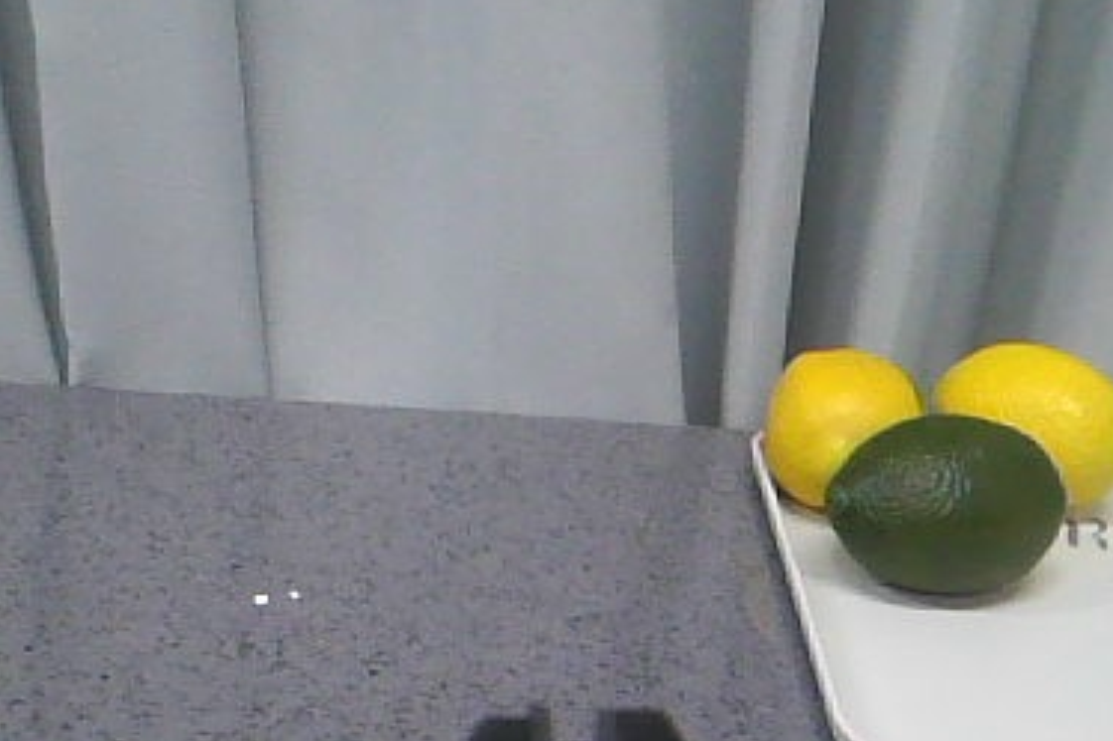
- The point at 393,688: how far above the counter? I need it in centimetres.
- 0.0 cm
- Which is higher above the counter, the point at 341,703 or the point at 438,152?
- the point at 438,152
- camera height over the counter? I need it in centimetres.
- 25.5 cm
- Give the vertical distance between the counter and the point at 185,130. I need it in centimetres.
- 12.1 cm
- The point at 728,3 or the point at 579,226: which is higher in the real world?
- the point at 728,3
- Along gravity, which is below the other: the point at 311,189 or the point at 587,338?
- the point at 587,338
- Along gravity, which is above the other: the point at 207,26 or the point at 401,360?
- the point at 207,26
